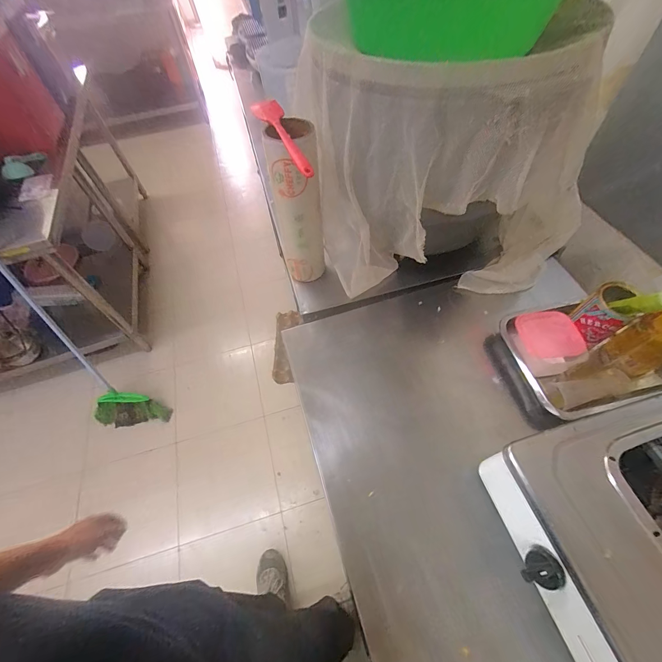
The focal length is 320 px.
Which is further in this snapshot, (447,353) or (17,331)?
(17,331)

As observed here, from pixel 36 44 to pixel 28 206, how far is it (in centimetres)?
78.3

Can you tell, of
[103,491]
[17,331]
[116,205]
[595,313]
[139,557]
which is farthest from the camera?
[116,205]

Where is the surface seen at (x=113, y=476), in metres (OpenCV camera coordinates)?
(-0.935, 0.624, 1.373)

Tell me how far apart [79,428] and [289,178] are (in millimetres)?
1546

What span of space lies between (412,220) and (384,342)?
24.2 cm

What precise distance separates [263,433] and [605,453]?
4.162 ft

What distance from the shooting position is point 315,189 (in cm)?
61.5

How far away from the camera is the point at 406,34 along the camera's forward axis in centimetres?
58.1

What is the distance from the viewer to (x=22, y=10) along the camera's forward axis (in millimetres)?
1183

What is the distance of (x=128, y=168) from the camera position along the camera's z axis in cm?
207.9

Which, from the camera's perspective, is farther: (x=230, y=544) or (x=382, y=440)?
(x=230, y=544)

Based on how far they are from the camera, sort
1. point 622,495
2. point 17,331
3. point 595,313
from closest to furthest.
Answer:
point 622,495, point 595,313, point 17,331

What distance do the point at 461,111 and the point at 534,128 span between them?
0.320ft

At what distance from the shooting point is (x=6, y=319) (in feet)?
4.912

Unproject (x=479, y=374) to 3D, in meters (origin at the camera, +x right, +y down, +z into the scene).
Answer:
(0.289, 0.084, 0.619)

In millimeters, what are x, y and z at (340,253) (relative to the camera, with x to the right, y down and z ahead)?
(22, -186, 765)

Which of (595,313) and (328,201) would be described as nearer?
(595,313)

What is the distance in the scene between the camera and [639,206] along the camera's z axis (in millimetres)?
696

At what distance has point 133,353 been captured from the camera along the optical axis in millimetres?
1688

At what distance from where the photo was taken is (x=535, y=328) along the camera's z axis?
0.577m

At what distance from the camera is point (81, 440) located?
1426mm

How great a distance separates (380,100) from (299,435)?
126.5 cm
